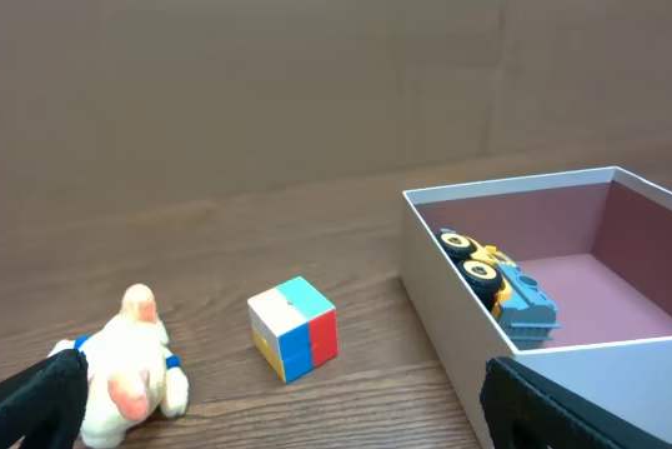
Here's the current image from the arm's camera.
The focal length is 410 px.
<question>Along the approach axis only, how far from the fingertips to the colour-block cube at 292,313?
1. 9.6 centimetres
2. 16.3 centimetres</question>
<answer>2</answer>
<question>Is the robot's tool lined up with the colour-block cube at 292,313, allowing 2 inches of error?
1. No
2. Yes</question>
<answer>1</answer>
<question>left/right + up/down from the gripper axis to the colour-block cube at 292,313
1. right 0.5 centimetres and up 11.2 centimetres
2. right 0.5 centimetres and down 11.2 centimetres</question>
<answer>2</answer>
